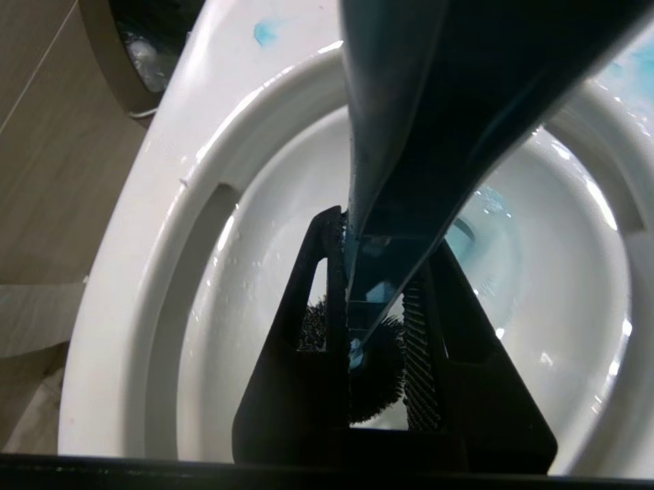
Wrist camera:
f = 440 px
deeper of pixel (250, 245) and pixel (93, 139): pixel (93, 139)
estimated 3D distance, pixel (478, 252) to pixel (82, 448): 29.1 cm
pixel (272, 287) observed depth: 33.4 cm
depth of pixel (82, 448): 24.1 cm
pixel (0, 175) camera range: 50.3 cm
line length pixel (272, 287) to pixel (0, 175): 39.1 cm
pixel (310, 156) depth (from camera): 33.0 cm
